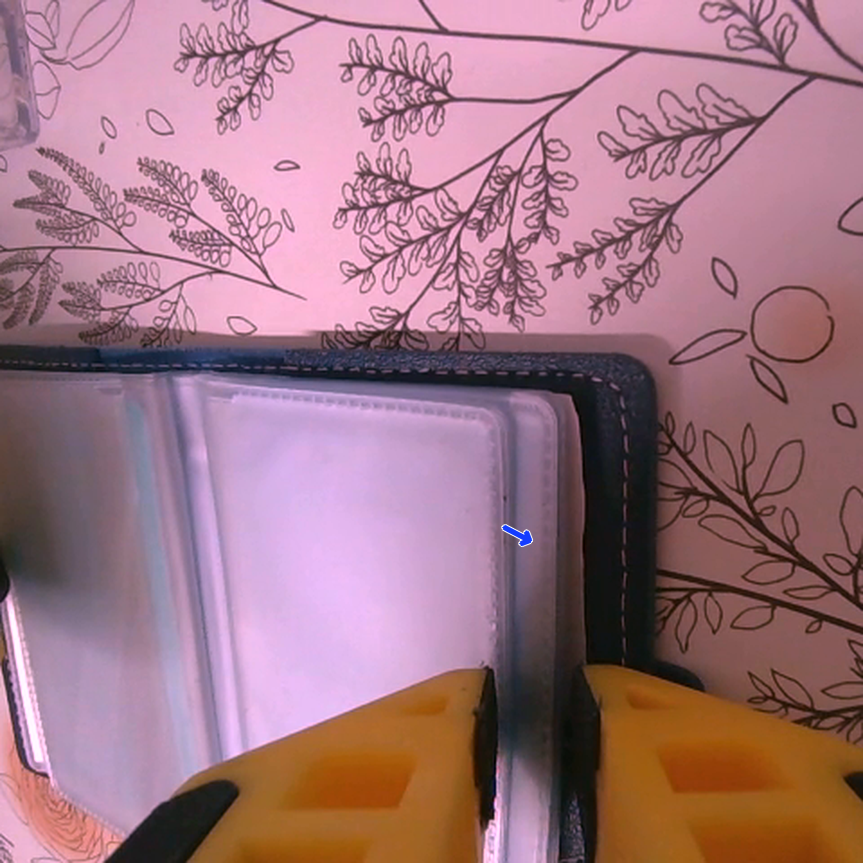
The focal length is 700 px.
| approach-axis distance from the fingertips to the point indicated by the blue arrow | 6 millimetres |
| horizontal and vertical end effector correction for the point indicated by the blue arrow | Left: 1 millimetre, then up: 21 millimetres |
